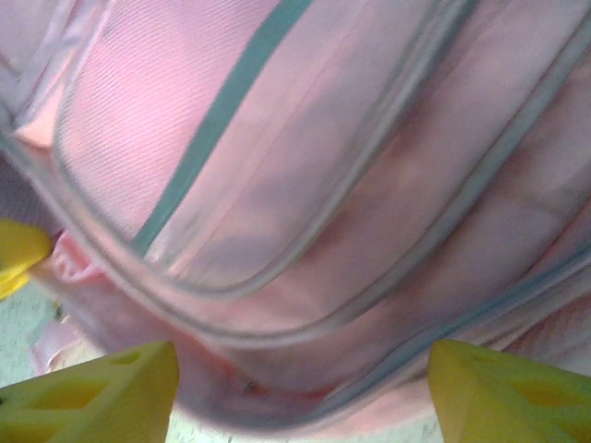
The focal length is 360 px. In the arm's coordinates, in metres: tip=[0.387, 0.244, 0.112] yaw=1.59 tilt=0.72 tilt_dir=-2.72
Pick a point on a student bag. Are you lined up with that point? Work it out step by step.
Student bag: pixel (305, 204)
Going straight down, the gripper lands at: (338, 341)
Error right in the picture ≈ -0.003 m
Error up in the picture ≈ 0.045 m
Picture right, in the arm's axes = (cos(yaw), sin(yaw)) = (cos(1.59), sin(1.59)) = (-0.019, 1.000)
Picture up, in the arm's axes = (-sin(yaw), cos(yaw)) = (-1.000, -0.019)
Move = error right × picture right + error up × picture up = -0.003 × (-0.019, 1.000) + 0.045 × (-1.000, -0.019) = (-0.045, -0.004) m
Goal = tip + move = (0.387, 0.244) + (-0.045, -0.004) = (0.342, 0.240) m
Distance to move = √((-0.045)² + (-0.004)²) = 0.045 m
Lined up (within 0.02 m)? 0.045 ≥ 0.02, so no
